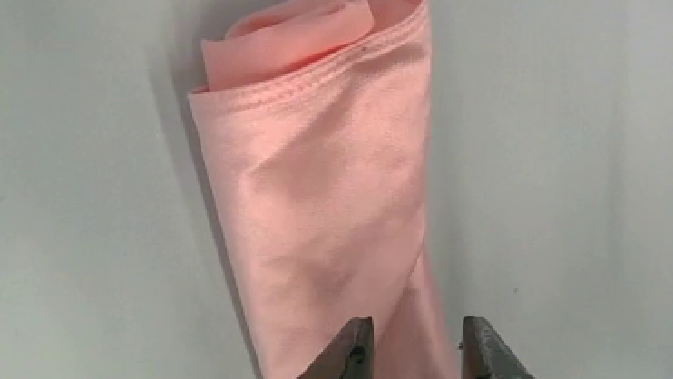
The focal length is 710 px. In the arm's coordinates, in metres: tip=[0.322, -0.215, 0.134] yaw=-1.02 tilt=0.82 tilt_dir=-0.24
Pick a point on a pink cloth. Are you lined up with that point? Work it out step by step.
Pink cloth: pixel (311, 111)
Spot straight below the gripper: (192, 202)
Error right in the picture ~ 0.032 m
Error up in the picture ~ 0.032 m
Picture right, in the arm's axes = (cos(yaw), sin(yaw)) = (cos(-1.02), sin(-1.02)) = (0.523, -0.852)
Picture up, in the arm's axes = (-sin(yaw), cos(yaw)) = (0.852, 0.523)
Move = error right * picture right + error up * picture up = 0.032 * (0.523, -0.852) + 0.032 * (0.852, 0.523) = (0.044, -0.011) m
New position = tip + move = (0.322, -0.215) + (0.044, -0.011) = (0.366, -0.226) m
Length of the move = sqrt(0.044**2 + (-0.011)**2) = 0.045 m
Lined up (within 0.02 m)? 0.045 >= 0.02, so no
